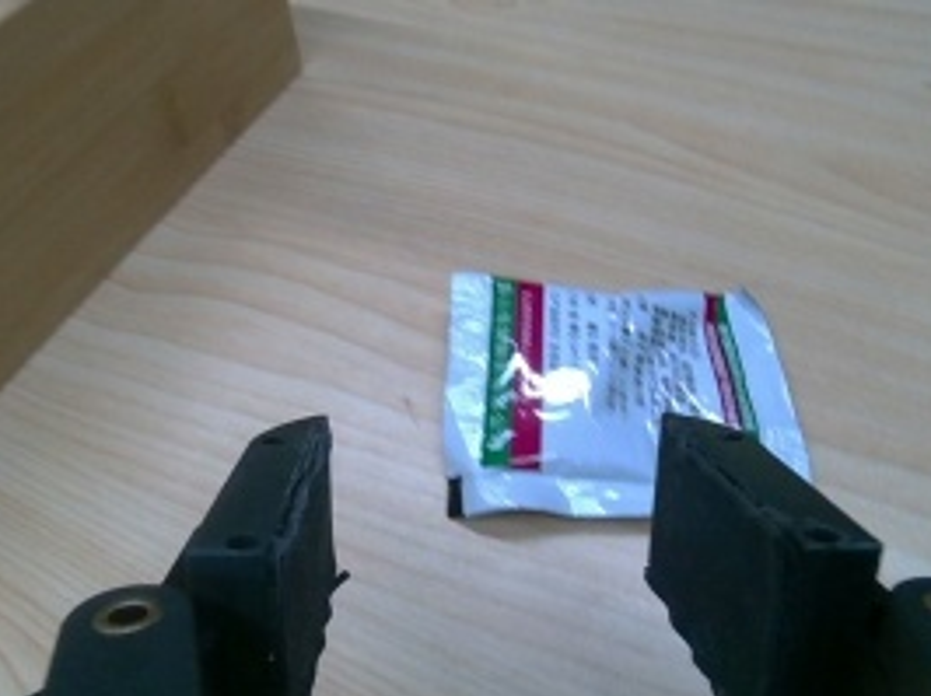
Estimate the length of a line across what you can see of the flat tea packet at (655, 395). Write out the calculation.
Actual size: about 8.3 cm
Edges: (442, 395), (789, 395)
Size in pixels = 789 - 442 = 347 px
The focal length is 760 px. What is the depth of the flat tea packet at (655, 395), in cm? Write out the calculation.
Distance = focal length * actual size / size in pixels = 760 * 8.3 / 347 = 18.2 cm
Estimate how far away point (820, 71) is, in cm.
26.4
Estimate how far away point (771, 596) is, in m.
0.071
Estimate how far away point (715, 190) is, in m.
0.233
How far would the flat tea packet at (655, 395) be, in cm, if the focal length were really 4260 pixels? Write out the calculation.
Distance = focal length * actual size / size in pixels = 4260 * 8.3 / 347 = 101.9 cm
